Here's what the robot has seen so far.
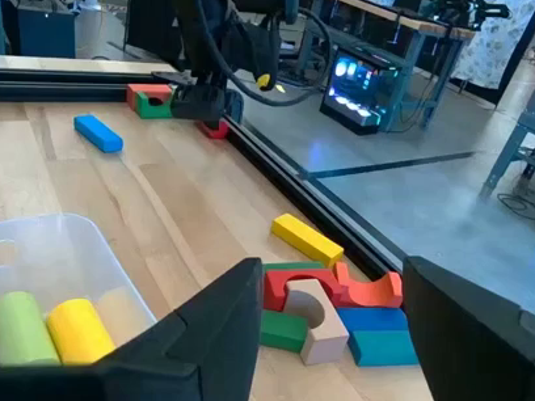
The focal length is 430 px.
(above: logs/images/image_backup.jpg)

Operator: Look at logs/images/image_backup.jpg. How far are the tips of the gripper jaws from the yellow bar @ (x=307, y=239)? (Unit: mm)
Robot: 324 mm.
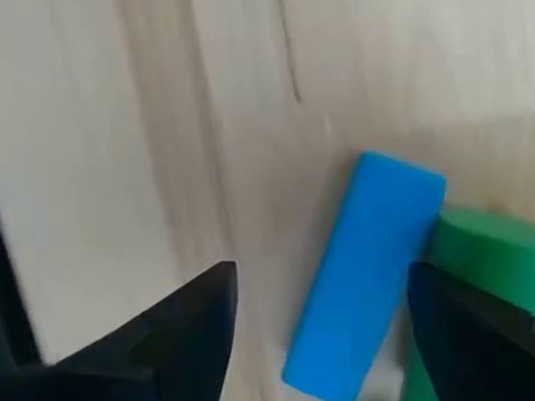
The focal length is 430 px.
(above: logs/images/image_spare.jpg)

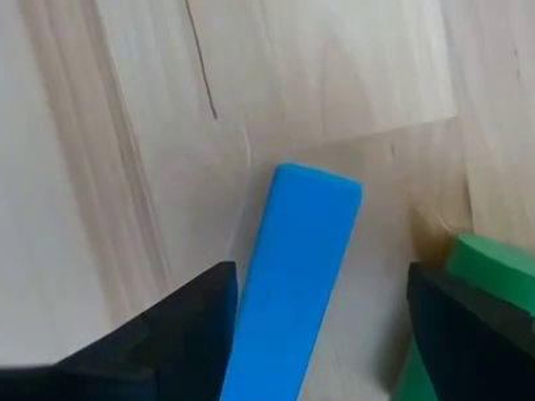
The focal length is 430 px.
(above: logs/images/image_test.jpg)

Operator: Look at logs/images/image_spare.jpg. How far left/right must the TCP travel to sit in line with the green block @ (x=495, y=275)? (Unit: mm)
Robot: Right: 37 mm.
